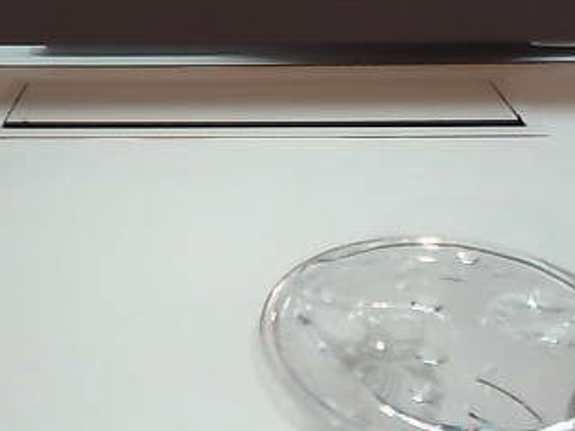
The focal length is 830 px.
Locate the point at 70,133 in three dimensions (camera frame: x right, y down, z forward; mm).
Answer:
(-156, -60, 593)

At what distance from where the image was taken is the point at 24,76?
696mm

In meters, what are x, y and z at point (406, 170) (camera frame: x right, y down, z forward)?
(0.077, -0.029, 0.555)

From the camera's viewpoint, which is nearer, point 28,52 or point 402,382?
point 402,382

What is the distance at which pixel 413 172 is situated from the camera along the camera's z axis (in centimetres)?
55.3

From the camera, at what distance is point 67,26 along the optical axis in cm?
69.7

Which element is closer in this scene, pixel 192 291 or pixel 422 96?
pixel 192 291

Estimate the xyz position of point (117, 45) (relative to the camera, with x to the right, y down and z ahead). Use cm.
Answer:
(-14.6, -14.7, 70.9)

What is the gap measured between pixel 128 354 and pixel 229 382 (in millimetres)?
50

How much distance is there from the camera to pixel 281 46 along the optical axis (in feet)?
2.364

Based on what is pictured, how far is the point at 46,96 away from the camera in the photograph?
656 mm

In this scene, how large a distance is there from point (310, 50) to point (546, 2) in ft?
0.630

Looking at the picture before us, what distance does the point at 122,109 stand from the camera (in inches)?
25.04

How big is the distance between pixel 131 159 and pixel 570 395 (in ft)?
1.308

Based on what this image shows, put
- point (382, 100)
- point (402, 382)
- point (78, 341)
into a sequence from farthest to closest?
point (382, 100) → point (78, 341) → point (402, 382)

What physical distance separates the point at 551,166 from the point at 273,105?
0.682 ft

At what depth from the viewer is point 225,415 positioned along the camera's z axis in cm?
34.1

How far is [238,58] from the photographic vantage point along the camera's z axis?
73.2cm

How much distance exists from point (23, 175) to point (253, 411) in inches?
10.48

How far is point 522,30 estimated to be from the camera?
0.720 meters

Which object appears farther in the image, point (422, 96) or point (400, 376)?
point (422, 96)

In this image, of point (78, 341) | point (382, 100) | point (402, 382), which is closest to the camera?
point (402, 382)

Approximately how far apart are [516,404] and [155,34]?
55.7 centimetres
